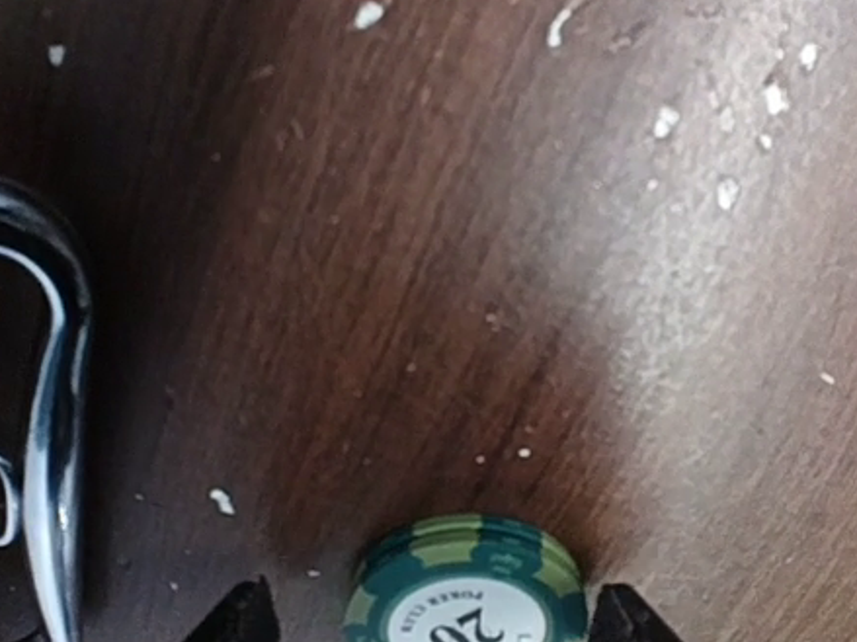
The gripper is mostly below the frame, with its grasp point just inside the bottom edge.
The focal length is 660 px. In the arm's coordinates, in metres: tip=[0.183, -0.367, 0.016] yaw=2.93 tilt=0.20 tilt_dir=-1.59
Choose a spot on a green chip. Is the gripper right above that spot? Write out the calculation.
Green chip: at (467, 611)
Where the gripper would land: (432, 614)
Offset right in the picture ~ 0.005 m
Offset up in the picture ~ 0.001 m
Picture right, in the arm's axes = (cos(yaw), sin(yaw)) = (cos(2.93), sin(2.93)) = (-0.978, 0.210)
Picture up, in the arm's axes = (-sin(yaw), cos(yaw)) = (-0.210, -0.978)
Move = offset right * picture right + offset up * picture up = 0.005 * (-0.978, 0.210) + 0.001 * (-0.210, -0.978) = (-0.005, 0.000) m
Target = tip + move = (0.183, -0.367) + (-0.005, 0.000) = (0.178, -0.367) m
Length of the move = sqrt((-0.005)**2 + 0.000**2) = 0.005 m
Lined up (within 0.02 m)? 0.005 < 0.02, so yes
